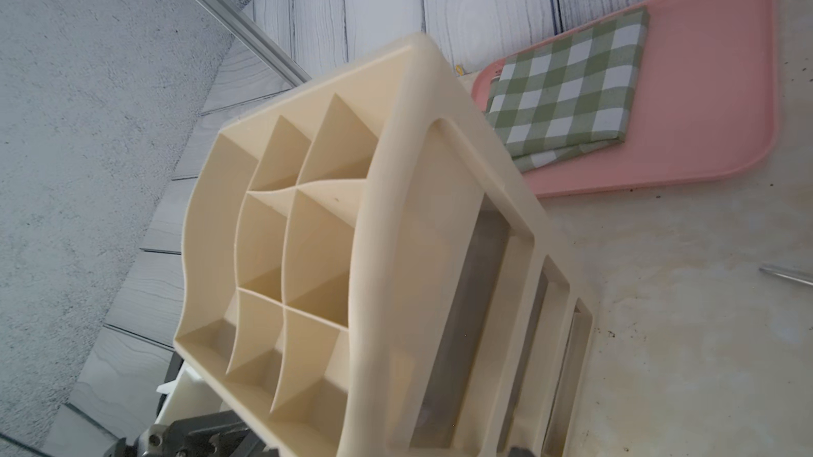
> Give the lateral move that would center the gripper on the folded green-and-white checked cloth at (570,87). [cm] A rough figure will do.
right 19 cm
> If the end effector wanted to touch the pink tray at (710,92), how should it shift along each of its own axes, in cm? A rough figure will do.
right 28 cm, then up 7 cm, then forward 28 cm
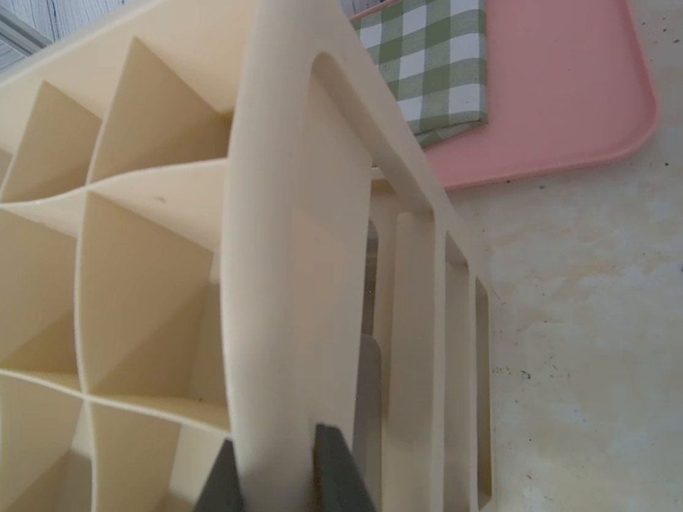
> Give the lateral move that would center the gripper on the pink tray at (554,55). [cm] A rough figure will do.
right 21 cm
> If the end effector wanted to touch the folded green checked cloth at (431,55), how should it shift along each of its own axes, in cm? A rough figure will do.
right 13 cm, then up 3 cm, then forward 33 cm
